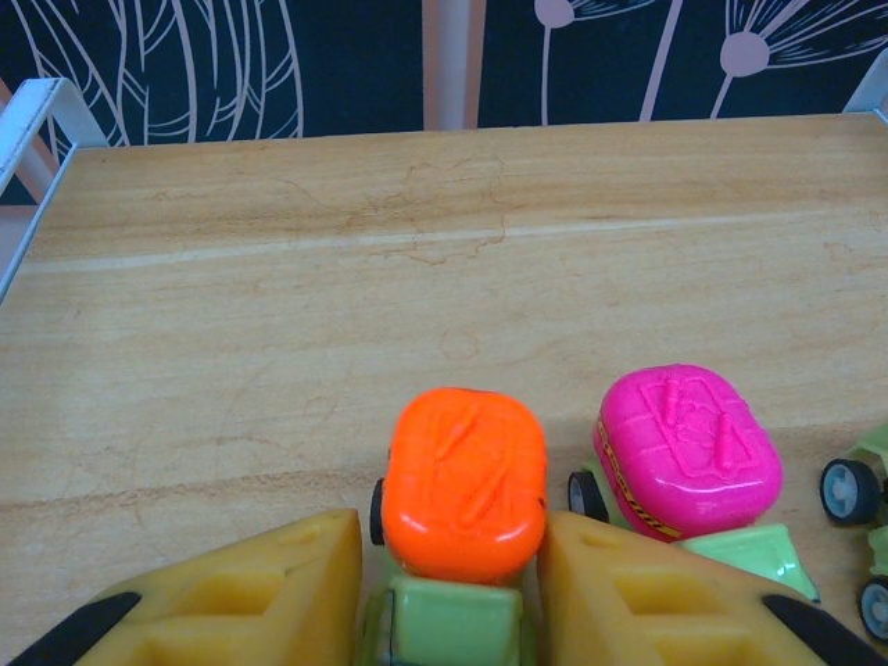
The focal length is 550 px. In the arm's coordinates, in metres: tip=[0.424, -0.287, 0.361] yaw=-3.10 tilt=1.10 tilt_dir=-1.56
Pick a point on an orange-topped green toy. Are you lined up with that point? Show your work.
Orange-topped green toy: pixel (465, 479)
Spot straight below the gripper: (449, 536)
Offset right in the image ≈ 0.001 m
Offset up in the image ≈ 0.003 m
Image right, in the arm's axes = (cos(yaw), sin(yaw)) = (cos(-3.10), sin(-3.10)) = (-0.999, -0.042)
Image up, in the arm's axes = (-sin(yaw), cos(yaw)) = (0.042, -0.999)
Move = offset right × image right + offset up × image up = 0.001 × (-0.999, -0.042) + 0.003 × (0.042, -0.999) = (-0.001, -0.003) m
New position = tip + move = (0.424, -0.287) + (-0.001, -0.003) = (0.423, -0.290) m
Length of the move = √((-0.001)² + (-0.003)²) = 0.003 m
Lined up (within 0.02 m)? 0.003 < 0.02, so yes
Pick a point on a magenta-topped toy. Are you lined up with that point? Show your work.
Magenta-topped toy: pixel (687, 451)
Spot straight below the gripper: (449, 536)
Offset right in the image ≈ 0.037 m
Offset up in the image ≈ 0.009 m
Image right, in the arm's axes = (cos(yaw), sin(yaw)) = (cos(-3.10), sin(-3.10)) = (-0.999, -0.042)
Image up, in the arm's axes = (-sin(yaw), cos(yaw)) = (0.042, -0.999)
Move = offset right × image right + offset up × image up = 0.037 × (-0.999, -0.042) + 0.009 × (0.042, -0.999) = (-0.037, -0.011) m
New position = tip + move = (0.424, -0.287) + (-0.037, -0.011) = (0.387, -0.298) m
Length of the move = √((-0.037)² + (-0.011)²) = 0.039 m
Lined up (within 0.02 m)? 0.039 ≥ 0.02, so no
